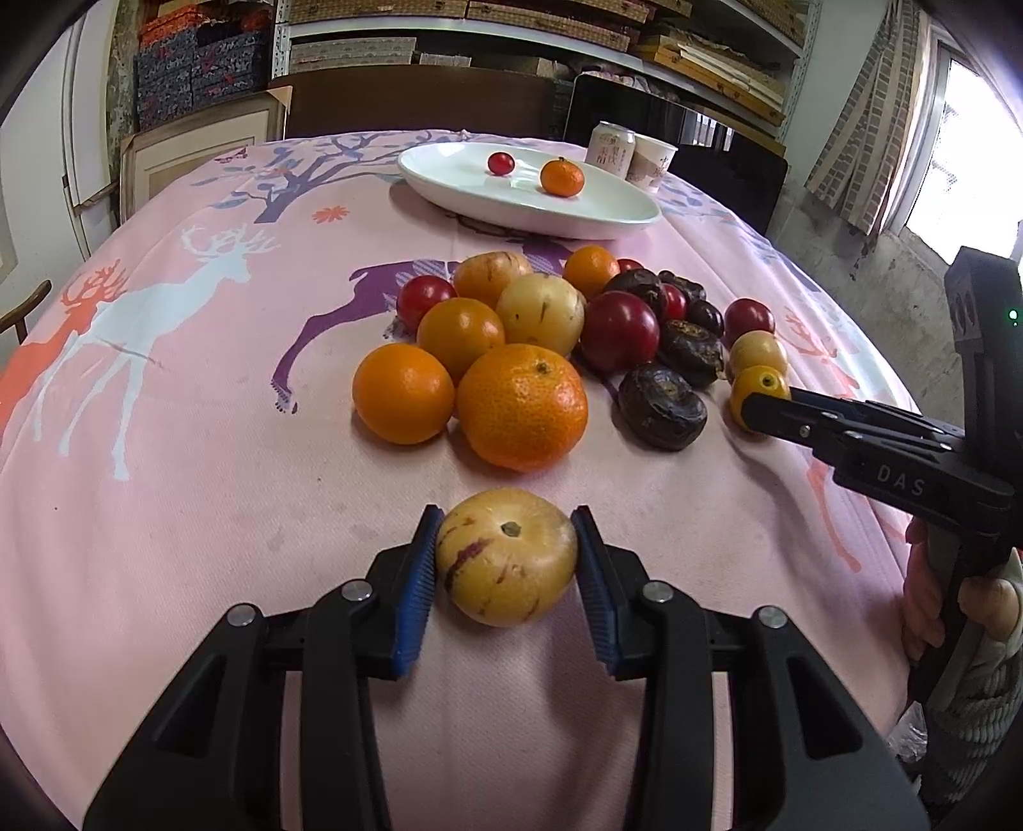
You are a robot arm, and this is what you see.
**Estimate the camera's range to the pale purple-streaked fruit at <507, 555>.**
About 9.4 centimeters.

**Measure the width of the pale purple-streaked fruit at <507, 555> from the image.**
3.9 centimeters, roughly.

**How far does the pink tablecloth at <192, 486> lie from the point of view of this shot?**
I'd say 11.5 centimeters.

